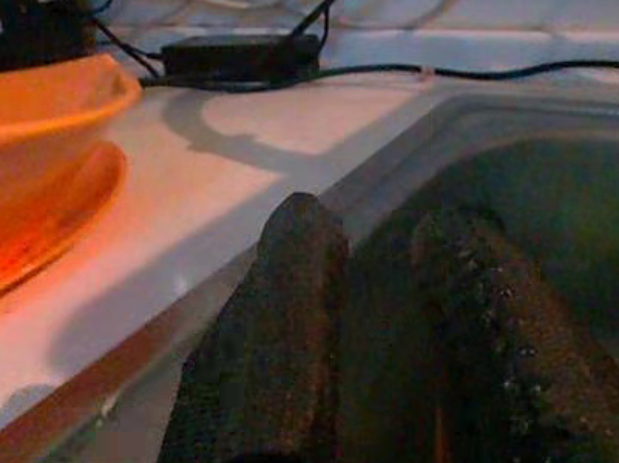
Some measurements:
Check which of point (224, 320) and point (178, 289) is farther from the camera.
point (178, 289)

What's the distance to point (428, 93) from the camera position? Measure in millimeters. Leave out the unit.
438

Is point (216, 124) at a shallower depth than point (496, 338)?
no

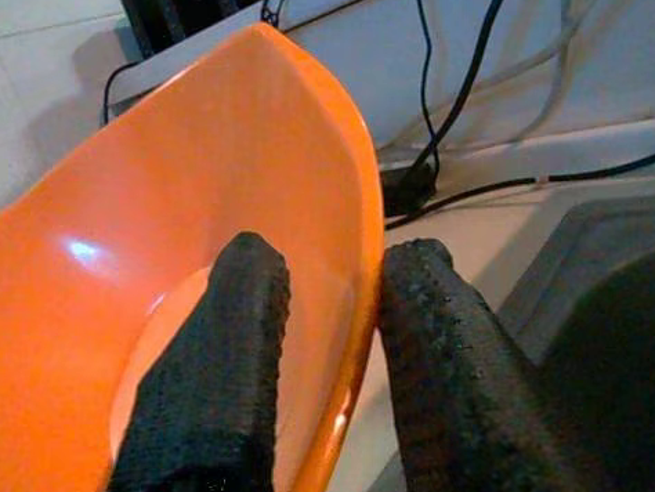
Check which of point (93, 467) and point (401, 254) is farther from the camera.
point (93, 467)

What's the distance to point (24, 483) from the camera position? Measure in millimeters. Leave out the unit.
196

